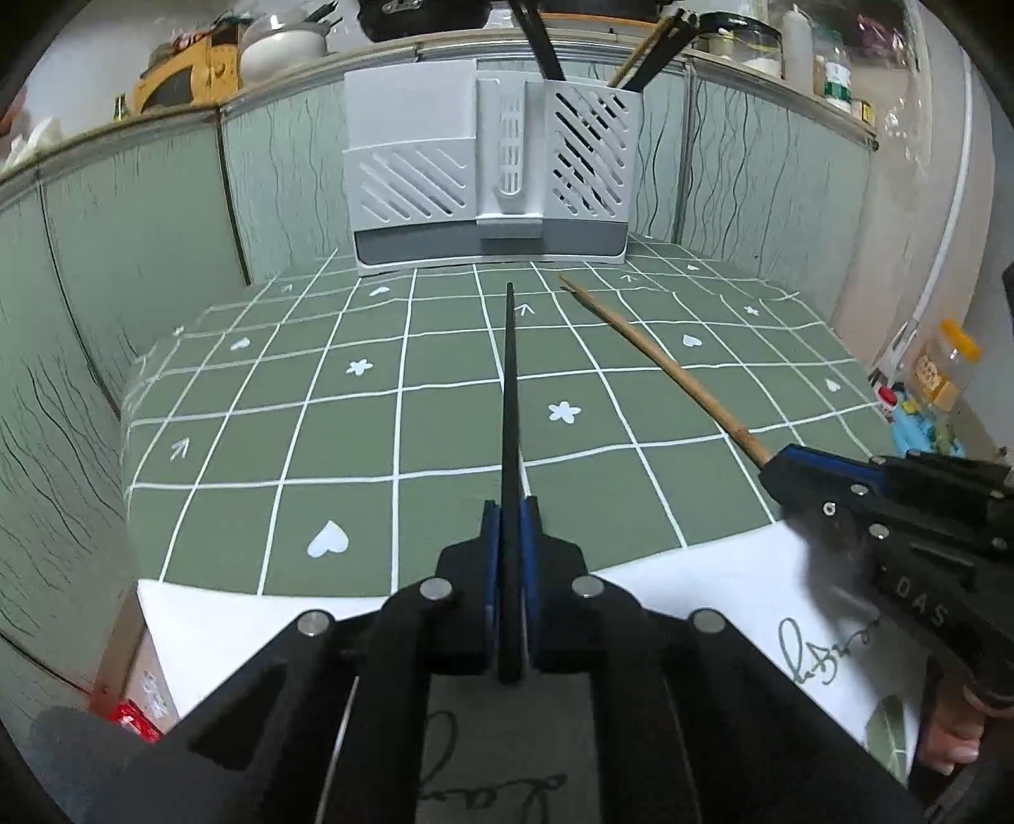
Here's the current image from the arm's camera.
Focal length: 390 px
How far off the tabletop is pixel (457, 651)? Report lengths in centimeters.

3.6 centimetres

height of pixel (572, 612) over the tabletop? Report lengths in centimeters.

3.4 centimetres

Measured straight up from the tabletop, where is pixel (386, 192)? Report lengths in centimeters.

7.0 centimetres

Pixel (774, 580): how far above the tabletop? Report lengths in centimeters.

0.0 centimetres

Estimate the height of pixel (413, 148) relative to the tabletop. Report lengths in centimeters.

10.3 centimetres

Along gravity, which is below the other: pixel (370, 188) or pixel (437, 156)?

Pixel (370, 188)

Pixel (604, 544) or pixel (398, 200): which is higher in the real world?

Pixel (398, 200)

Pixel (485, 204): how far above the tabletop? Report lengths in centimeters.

5.1 centimetres

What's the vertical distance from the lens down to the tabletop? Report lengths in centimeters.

11.2 centimetres

